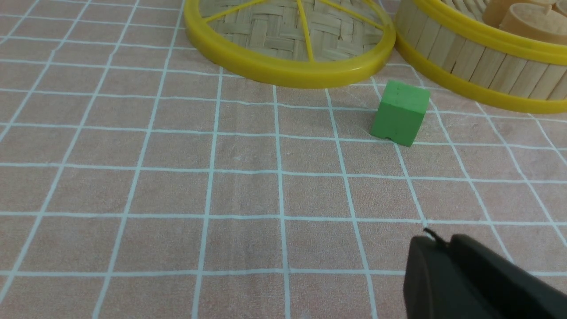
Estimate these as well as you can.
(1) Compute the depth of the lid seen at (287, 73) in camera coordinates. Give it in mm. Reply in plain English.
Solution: From the viewpoint of this photo, the lid seen at (287, 73) is 348 mm away.
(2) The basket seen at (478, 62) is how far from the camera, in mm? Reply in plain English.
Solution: From the look of it, the basket seen at (478, 62) is 356 mm from the camera.
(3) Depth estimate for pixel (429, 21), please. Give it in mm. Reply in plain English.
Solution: The picture puts pixel (429, 21) at a depth of 373 mm.
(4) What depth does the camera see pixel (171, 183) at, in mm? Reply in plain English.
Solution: Measured from the camera, pixel (171, 183) is 267 mm away.
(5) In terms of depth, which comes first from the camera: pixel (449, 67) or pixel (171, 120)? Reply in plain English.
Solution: Out of pixel (449, 67) and pixel (171, 120), closest to the camera is pixel (171, 120).
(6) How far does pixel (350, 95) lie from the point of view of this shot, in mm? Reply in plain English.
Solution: Pixel (350, 95) appears at a camera distance of 361 mm.
